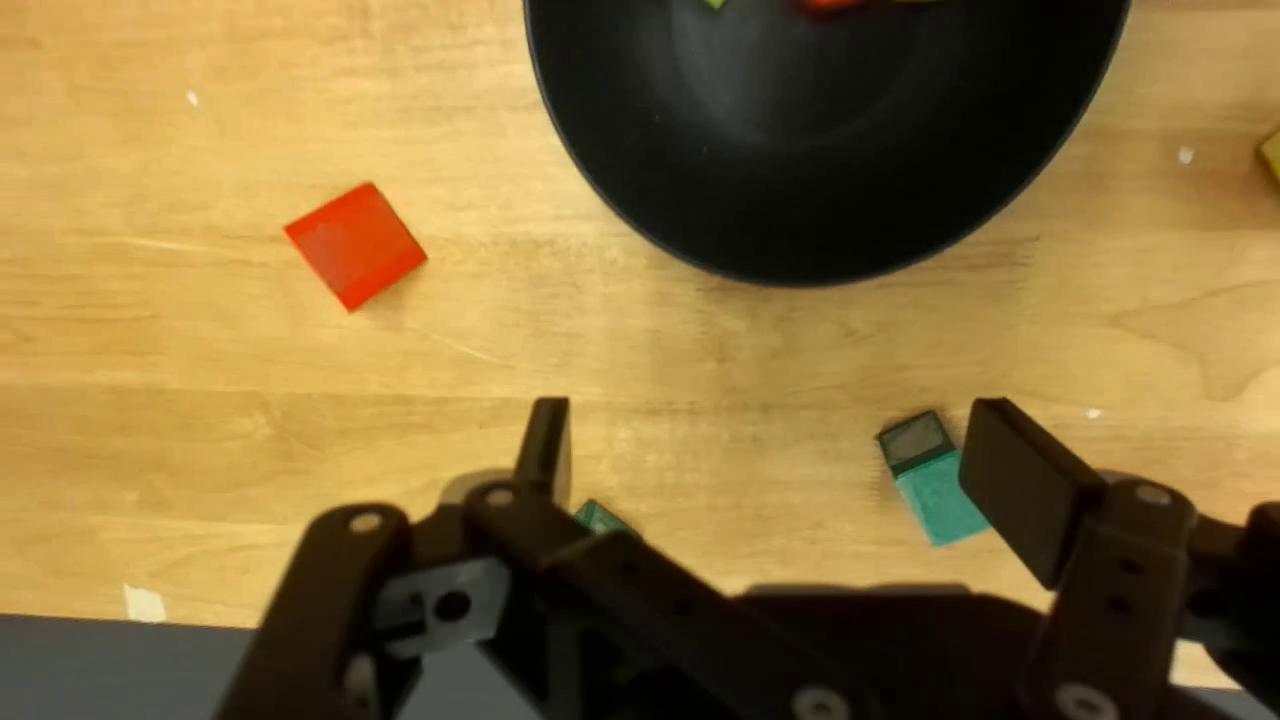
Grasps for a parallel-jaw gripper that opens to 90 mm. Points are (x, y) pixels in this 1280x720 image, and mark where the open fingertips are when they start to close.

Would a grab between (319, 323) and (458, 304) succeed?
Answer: No

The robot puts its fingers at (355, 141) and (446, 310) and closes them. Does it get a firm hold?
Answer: No

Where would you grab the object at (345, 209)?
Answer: [[308, 160], [421, 319]]

